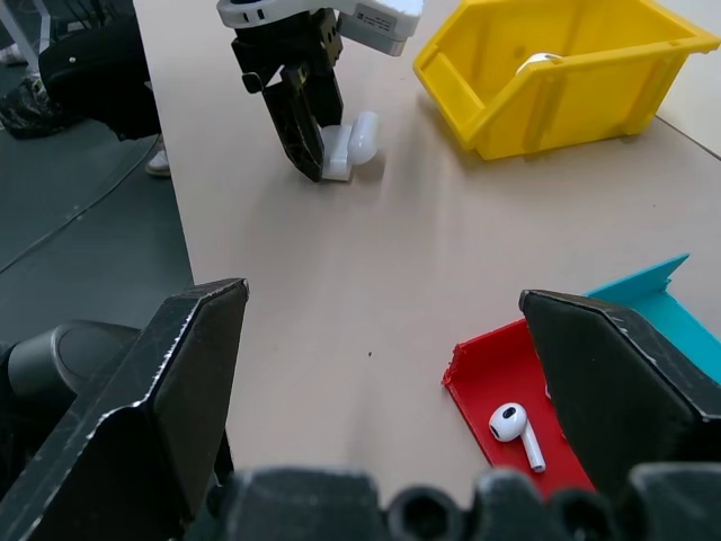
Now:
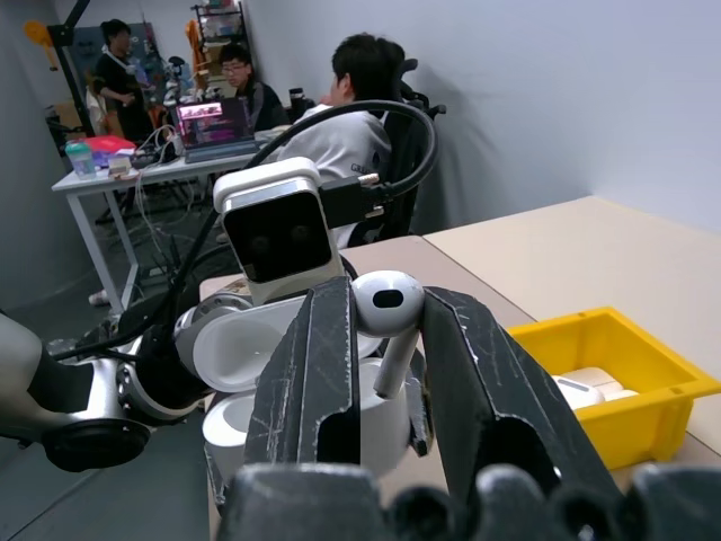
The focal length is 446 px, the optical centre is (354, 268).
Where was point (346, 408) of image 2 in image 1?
on the gripper
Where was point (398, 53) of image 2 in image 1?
out of view
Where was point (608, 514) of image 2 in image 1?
on the gripper
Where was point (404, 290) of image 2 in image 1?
moved
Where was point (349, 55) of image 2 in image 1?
out of view
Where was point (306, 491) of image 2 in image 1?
on the gripper
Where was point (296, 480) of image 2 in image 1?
on the gripper
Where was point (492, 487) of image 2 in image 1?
on the gripper
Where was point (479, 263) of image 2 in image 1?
out of view
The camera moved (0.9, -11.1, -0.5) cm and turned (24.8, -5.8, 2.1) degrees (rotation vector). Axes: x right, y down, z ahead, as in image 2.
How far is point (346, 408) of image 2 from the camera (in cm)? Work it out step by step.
Match in image 1: it moves with the camera, so can't triangulate
Depth: about 6.0 cm
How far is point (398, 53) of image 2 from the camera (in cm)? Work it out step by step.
Match in image 1: out of view, so can't triangulate
Depth: about 125.0 cm
